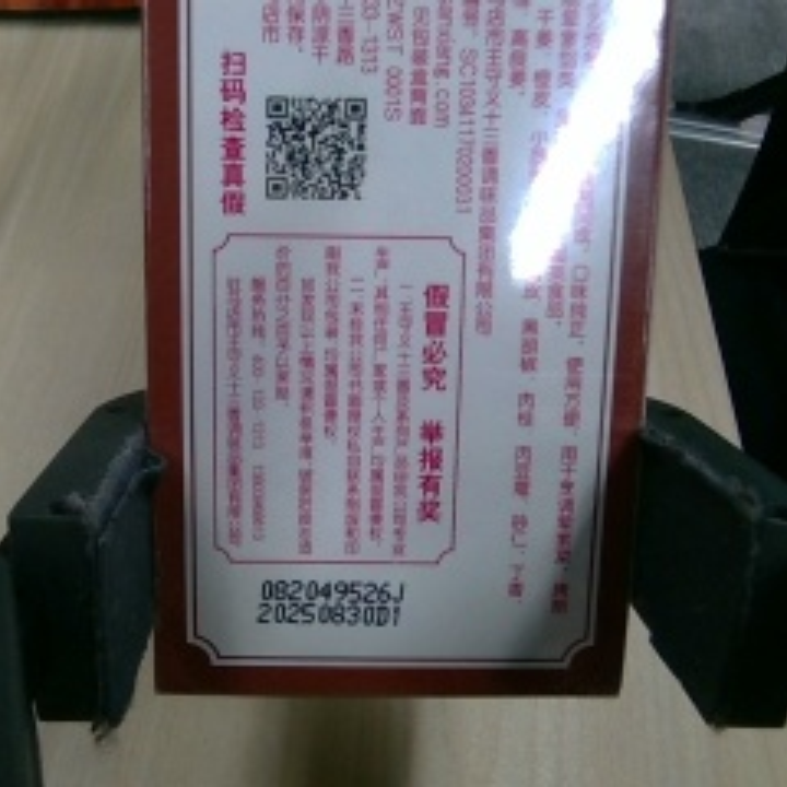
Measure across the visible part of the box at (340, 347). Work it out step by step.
Physical size ~ 5.7 cm
Edges: (152, 347), (644, 347)
Size in pixels = 644 - 152 = 492 px
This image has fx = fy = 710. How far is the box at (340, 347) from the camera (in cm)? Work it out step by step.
Distance from the camera = focal length * physical size / size in pixels = 710 * 5.7 / 492 = 8.2 cm
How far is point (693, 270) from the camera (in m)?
0.211
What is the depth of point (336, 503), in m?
0.084
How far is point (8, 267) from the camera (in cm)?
19.1
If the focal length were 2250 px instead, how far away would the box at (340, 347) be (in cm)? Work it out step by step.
Distance from the camera = focal length * physical size / size in pixels = 2250 * 5.7 / 492 = 26.1 cm
